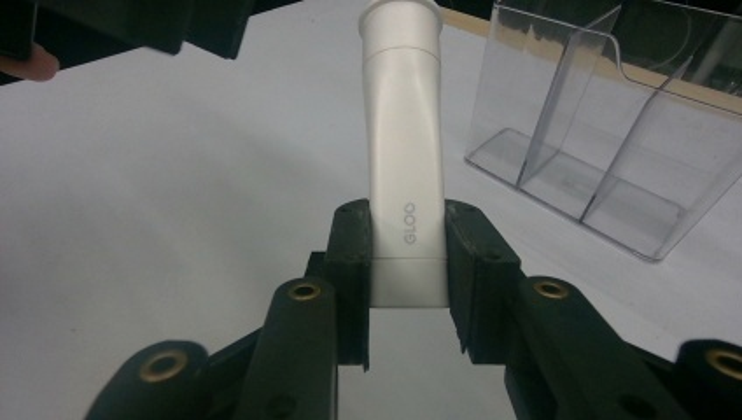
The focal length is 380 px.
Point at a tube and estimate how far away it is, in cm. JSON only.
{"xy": [403, 149], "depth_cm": 8.4}
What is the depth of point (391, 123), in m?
0.086
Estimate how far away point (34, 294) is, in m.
0.189
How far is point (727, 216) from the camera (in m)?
0.222
